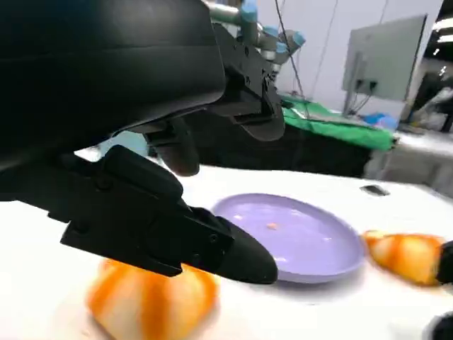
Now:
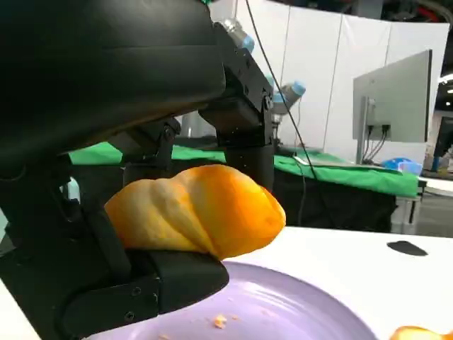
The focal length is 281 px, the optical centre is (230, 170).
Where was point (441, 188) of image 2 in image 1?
[409, 142]
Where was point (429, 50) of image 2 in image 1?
[425, 17]
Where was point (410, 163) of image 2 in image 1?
[389, 119]
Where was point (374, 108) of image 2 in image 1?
[365, 65]
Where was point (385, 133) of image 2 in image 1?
[371, 89]
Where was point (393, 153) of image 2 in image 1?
[377, 108]
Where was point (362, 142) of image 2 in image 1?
[351, 94]
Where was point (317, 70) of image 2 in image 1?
[316, 15]
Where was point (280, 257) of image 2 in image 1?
[291, 193]
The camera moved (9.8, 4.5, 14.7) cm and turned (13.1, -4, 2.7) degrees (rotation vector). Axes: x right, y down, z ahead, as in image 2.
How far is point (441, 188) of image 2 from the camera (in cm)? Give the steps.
Same point in image 1: (409, 142)
Lens distortion: small
Without the rotation = (409, 142) rotated by (-13.1, 4, -2.7) degrees = (438, 197)
Disparity in y = 197 − 188 = 9 px, too small to triangulate
Depth ≈ 88.6 cm
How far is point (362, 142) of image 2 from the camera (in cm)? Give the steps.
Same point in image 1: (351, 94)
Lens distortion: small
Without the rotation = (351, 94) rotated by (-13.1, 4, -2.7) degrees = (368, 153)
Disparity in y = 153 − 142 = 11 px
Pixels from centre = 153 − 170 = -17 px
Depth = (focal length × move down − pixels from centre × move ahead) ÷ disparity = (281 × 4.5 − (-17) × 14.7) ÷ 11 = (1264.5 − (-249.9)) ÷ 11 = 1514.4 ÷ 11 = 137.7 cm
